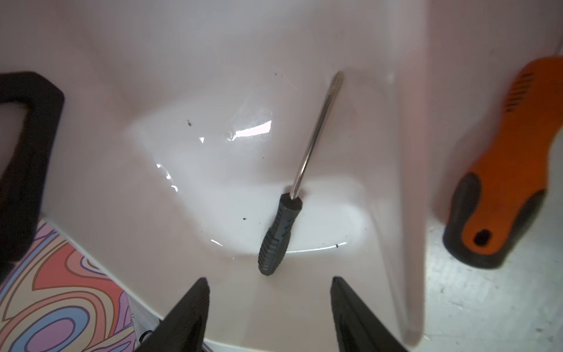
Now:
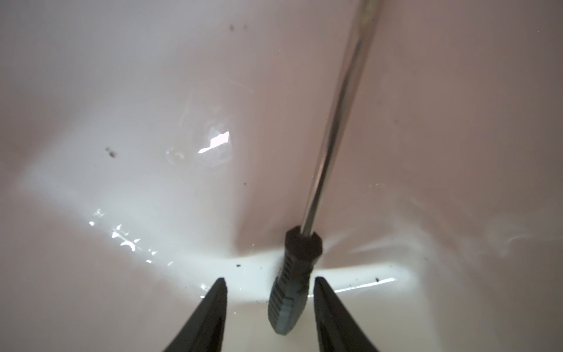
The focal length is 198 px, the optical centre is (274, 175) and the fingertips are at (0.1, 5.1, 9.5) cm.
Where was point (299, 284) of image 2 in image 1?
[284, 229]
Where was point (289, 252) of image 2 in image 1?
[282, 205]
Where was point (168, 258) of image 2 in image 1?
[197, 204]
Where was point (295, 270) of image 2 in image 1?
[283, 217]
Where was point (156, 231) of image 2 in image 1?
[196, 182]
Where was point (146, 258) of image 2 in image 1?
[183, 200]
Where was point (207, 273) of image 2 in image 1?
[221, 222]
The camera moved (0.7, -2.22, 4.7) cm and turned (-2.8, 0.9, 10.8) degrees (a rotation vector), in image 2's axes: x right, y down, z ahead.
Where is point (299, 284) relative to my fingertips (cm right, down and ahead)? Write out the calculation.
In image 1: (284, 229)
Lens distortion: small
Corrected for the turn = (284, 229) rotated by (2.8, -0.9, -10.8) degrees = (290, 216)
Disparity in y = 216 − 284 = -68 px
Pixels from centre = 216 − 175 = 41 px
Depth = (focal length × move down − pixels from centre × move ahead) ÷ disparity = (198 × (-2.22) − 41 × 4.7) ÷ (-68) = (-439.56 − 192.7) ÷ (-68) = -632.26 ÷ (-68) = 9.3 cm
Right of the camera ≈ 1.1 cm
Down from the camera ≈ 4.8 cm
Offset = (right, down, depth) − fingertips = (1.1, 4.8, 9.3) − (0.1, 5.1, 9.5) = (1.0, -0.3, -0.2) cm
Would the fingertips close on that exact spot? yes
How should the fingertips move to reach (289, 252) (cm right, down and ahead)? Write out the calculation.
In image 1: (282, 205)
Lens distortion: small
Corrected for the turn = (282, 205) rotated by (2.8, -0.9, -10.8) degrees = (283, 193)
Disparity in y = 193 − 252 = -59 px
Pixels from centre = 193 − 175 = 18 px
Depth = (focal length × move down − pixels from centre × move ahead) ÷ disparity = (198 × (-2.22) − 18 × 4.7) ÷ (-59) = (-439.56 − 84.6) ÷ (-59) = -524.16 ÷ (-59) = 8.9 cm
Right of the camera ≈ 0.7 cm
Down from the camera ≈ 3.2 cm
Offset = (right, down, depth) − fingertips = (0.7, 3.2, 8.9) − (0.1, 5.1, 9.5) = (0.6, -1.9, -0.6) cm
Would the fingertips close on that exact spot? no
